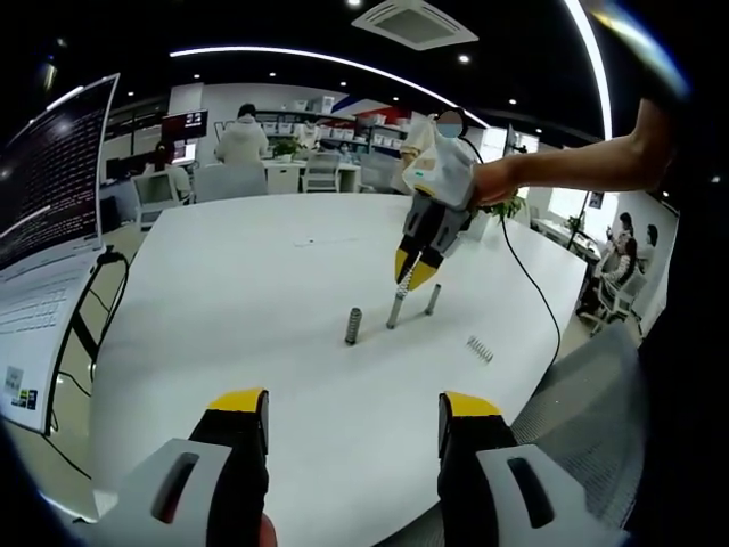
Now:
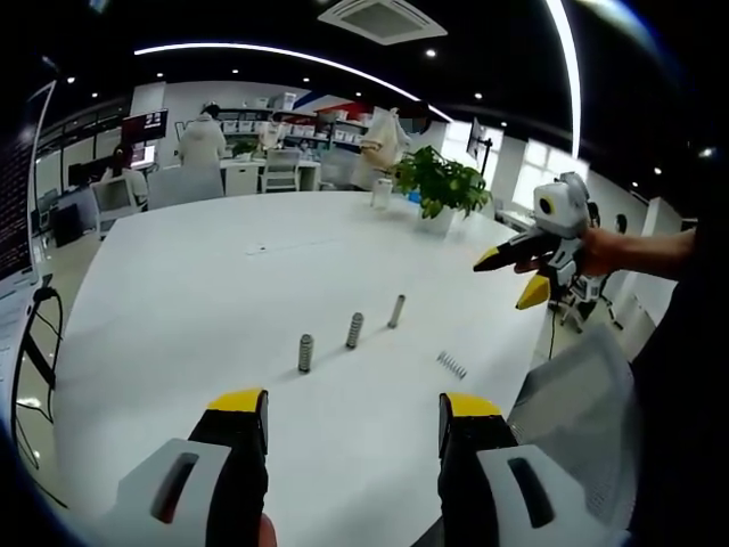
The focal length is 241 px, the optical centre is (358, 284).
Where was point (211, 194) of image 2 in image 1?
[255, 191]
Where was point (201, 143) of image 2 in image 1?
[243, 143]
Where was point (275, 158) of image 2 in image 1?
[315, 160]
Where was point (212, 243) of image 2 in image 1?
[262, 234]
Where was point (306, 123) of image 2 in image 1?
[345, 127]
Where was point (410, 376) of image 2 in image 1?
[443, 354]
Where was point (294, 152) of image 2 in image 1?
[334, 154]
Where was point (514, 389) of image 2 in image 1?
[536, 379]
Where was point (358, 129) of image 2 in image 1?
[396, 133]
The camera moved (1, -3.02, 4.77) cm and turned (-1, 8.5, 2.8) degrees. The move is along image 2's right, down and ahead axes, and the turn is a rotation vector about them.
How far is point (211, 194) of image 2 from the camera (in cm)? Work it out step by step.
Match in image 1: (255, 191)
Lens distortion: too large to triangulate
Estimated depth ≈ 106.7 cm
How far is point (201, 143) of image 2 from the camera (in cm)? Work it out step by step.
Match in image 1: (243, 143)
Lens distortion: too large to triangulate
Estimated depth ≈ 162.1 cm
